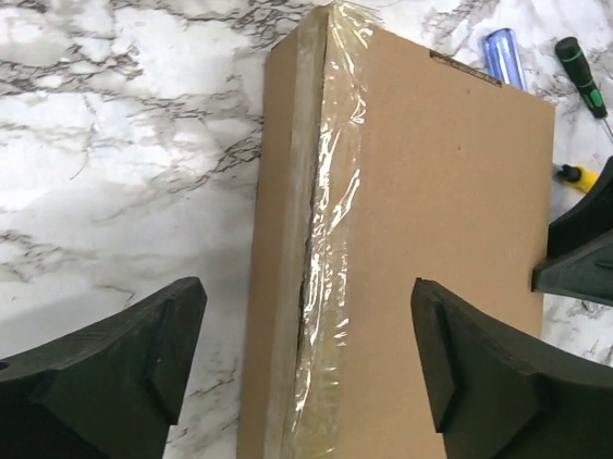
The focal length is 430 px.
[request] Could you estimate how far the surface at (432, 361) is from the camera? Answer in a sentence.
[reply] The estimated depth of the surface at (432, 361) from the camera is 12.1 centimetres.
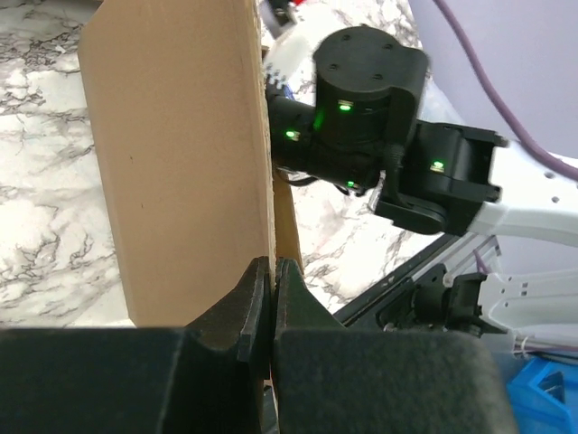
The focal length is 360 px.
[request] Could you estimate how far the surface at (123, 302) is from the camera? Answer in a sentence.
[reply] The estimated depth of the surface at (123, 302) from the camera is 35.4 centimetres.
